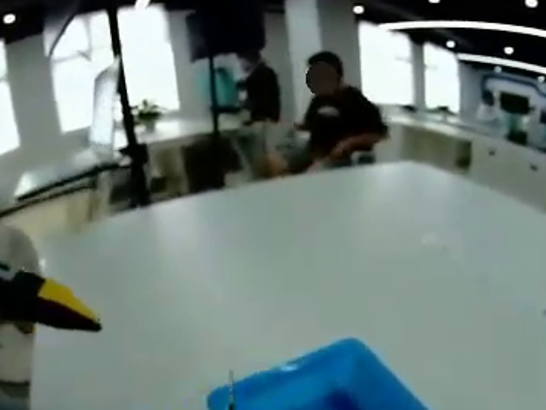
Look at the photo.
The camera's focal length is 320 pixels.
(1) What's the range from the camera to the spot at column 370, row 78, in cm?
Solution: 468.5cm.
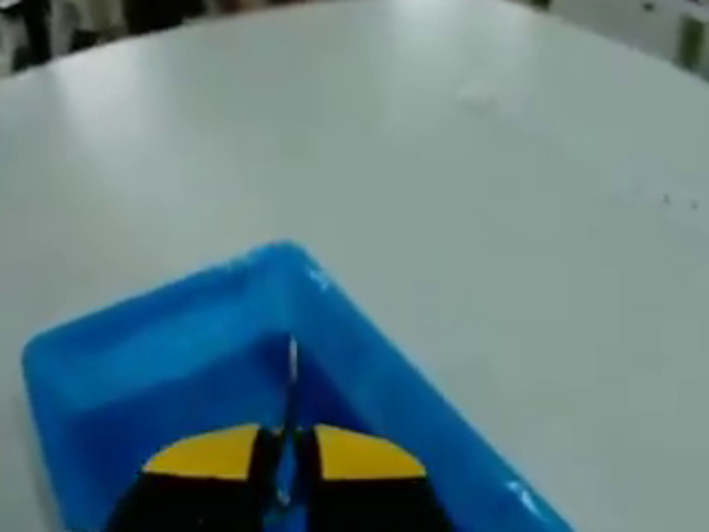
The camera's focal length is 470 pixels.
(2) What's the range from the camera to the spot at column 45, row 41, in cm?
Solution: 64.4cm.
